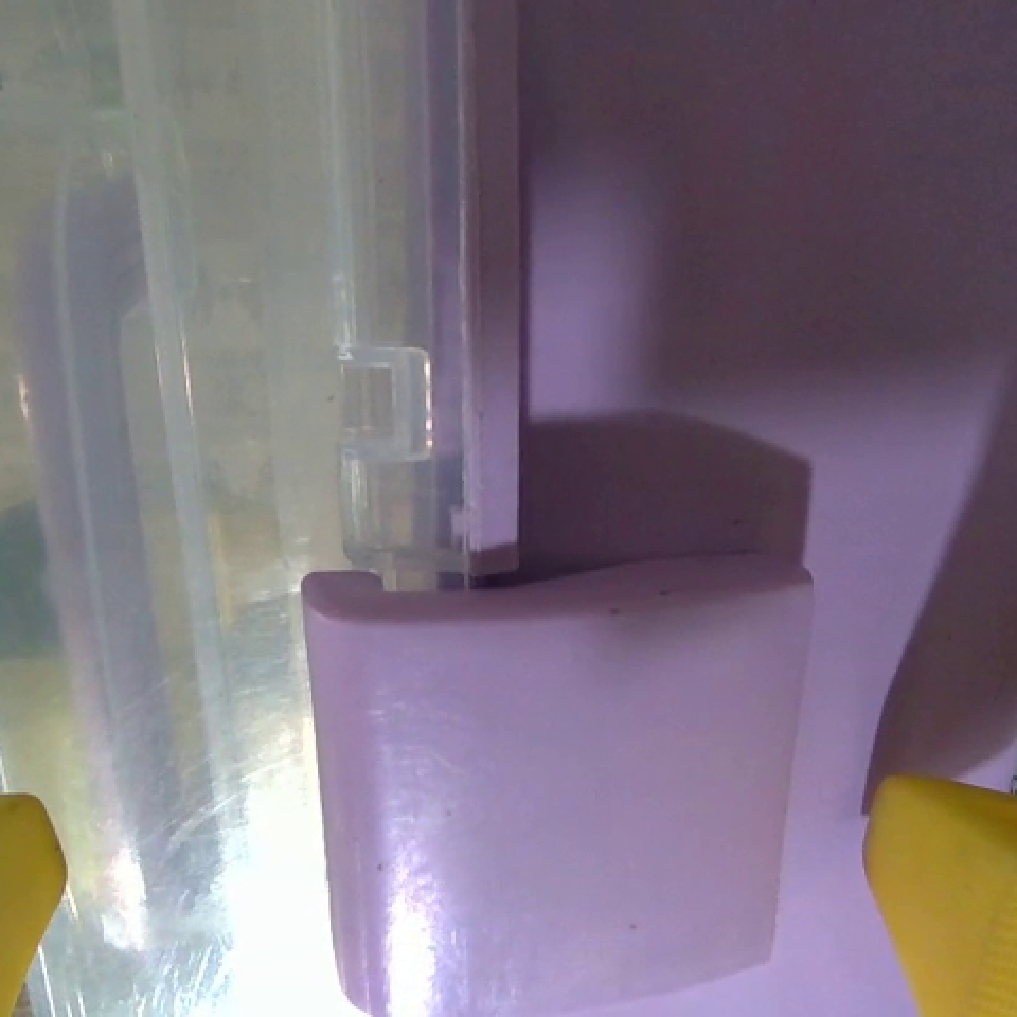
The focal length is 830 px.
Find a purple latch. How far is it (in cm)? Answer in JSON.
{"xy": [560, 774], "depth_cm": 7.8}
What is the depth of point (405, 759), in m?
0.075
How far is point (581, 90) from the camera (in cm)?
7.0
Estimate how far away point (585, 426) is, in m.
0.078
